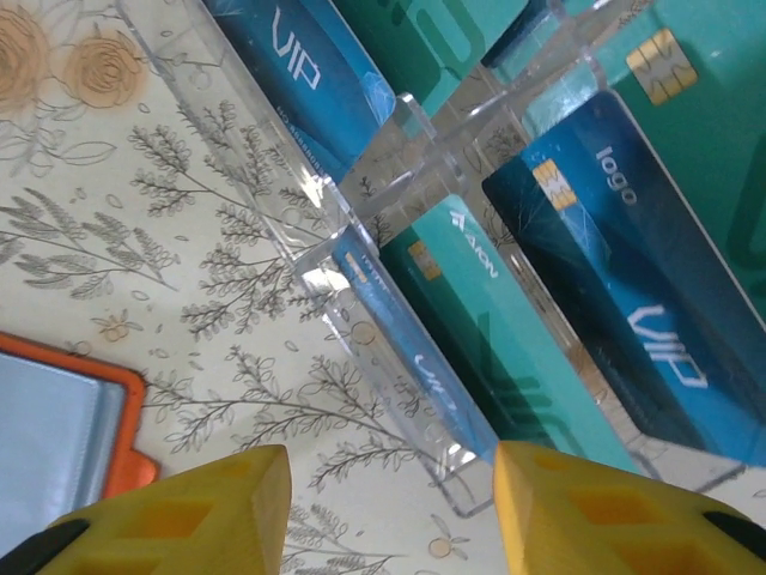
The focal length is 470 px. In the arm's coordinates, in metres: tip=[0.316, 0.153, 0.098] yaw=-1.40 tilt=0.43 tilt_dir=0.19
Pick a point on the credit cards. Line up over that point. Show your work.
Credit cards: pixel (622, 276)
Where the gripper would land: (391, 379)
Error right in the picture ≈ 0.051 m
Error up in the picture ≈ 0.037 m
Picture right, in the arm's axes = (cos(yaw), sin(yaw)) = (cos(-1.40), sin(-1.40)) = (0.170, -0.985)
Picture up, in the arm's axes = (-sin(yaw), cos(yaw)) = (0.985, 0.170)
Move = error right × picture right + error up × picture up = 0.051 × (0.170, -0.985) + 0.037 × (0.985, 0.170) = (0.045, -0.044) m
New position = tip + move = (0.316, 0.153) + (0.045, -0.044) = (0.361, 0.109) m
Length of the move = √(0.045² + (-0.044)²) = 0.063 m
Lined up before the move (within 0.02 m)? 0.063 ≥ 0.02, so no
